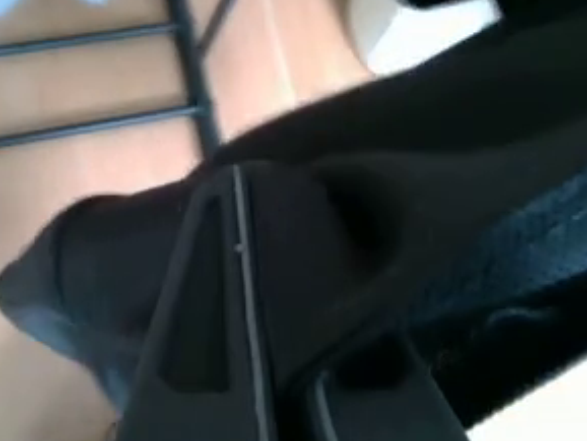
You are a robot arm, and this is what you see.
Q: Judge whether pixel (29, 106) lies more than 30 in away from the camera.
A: yes
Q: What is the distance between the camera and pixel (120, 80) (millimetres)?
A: 1211 mm
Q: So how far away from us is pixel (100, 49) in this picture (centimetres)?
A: 120.9 cm
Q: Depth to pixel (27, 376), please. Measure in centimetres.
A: 106.8 cm
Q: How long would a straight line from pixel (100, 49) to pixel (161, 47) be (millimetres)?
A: 116 mm
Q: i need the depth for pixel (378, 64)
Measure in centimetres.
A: 134.6 cm
